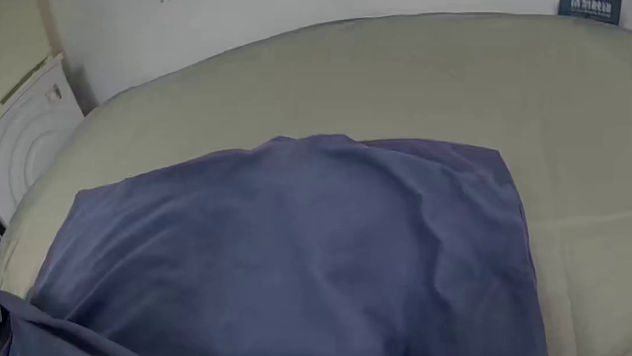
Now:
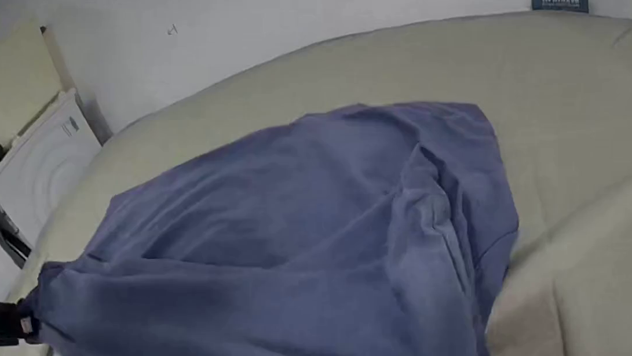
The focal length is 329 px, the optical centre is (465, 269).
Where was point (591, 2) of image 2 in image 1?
[623, 14]
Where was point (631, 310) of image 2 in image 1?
out of view
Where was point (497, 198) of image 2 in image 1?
[525, 332]
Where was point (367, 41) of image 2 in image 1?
[373, 31]
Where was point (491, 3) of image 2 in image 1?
[515, 2]
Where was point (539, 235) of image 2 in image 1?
out of view
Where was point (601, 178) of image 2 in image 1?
out of view
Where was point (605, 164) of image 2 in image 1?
out of view
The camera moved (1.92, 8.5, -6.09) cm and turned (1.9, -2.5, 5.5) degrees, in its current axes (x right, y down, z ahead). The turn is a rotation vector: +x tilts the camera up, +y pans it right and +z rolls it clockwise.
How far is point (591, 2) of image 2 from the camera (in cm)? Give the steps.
Match in image 1: (623, 14)
Lens distortion: too large to triangulate
Depth: about 74.0 cm
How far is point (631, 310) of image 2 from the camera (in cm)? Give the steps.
Match in image 1: out of view, so can't triangulate
Depth: about 18.2 cm
